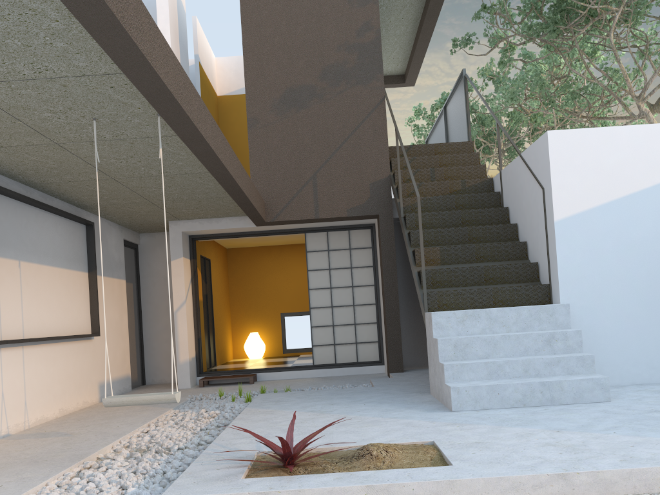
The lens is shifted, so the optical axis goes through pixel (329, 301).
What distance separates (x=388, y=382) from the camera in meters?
6.13

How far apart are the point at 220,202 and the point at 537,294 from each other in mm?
3568

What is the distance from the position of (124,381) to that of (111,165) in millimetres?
3431

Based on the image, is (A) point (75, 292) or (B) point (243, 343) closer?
(A) point (75, 292)

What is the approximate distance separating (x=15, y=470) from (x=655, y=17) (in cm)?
871

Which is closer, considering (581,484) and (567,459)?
(581,484)

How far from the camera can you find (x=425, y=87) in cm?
1925

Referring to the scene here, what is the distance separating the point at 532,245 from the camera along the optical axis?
552 centimetres

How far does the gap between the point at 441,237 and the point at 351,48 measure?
2957 millimetres

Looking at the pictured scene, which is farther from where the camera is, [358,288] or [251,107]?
[358,288]

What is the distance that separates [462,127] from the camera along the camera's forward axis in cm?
798

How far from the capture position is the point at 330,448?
328 centimetres

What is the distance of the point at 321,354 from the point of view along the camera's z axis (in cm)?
783

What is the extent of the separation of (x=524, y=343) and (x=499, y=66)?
5.29 metres

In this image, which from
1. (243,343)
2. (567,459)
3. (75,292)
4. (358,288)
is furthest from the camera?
(243,343)

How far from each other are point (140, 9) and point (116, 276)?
5.15 meters

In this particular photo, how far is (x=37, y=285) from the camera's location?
5262 mm

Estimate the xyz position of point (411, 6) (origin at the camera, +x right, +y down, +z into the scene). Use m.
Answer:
(1.19, -4.30, 8.30)

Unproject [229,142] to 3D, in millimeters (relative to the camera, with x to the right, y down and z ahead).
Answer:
(-1874, -2964, 10640)

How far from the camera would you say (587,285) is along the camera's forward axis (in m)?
4.92

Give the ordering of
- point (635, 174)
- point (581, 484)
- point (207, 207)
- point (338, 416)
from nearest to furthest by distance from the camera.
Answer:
1. point (581, 484)
2. point (338, 416)
3. point (635, 174)
4. point (207, 207)

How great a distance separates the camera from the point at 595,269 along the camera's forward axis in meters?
4.92

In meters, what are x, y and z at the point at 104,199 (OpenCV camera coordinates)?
(-2.37, -1.07, 5.96)
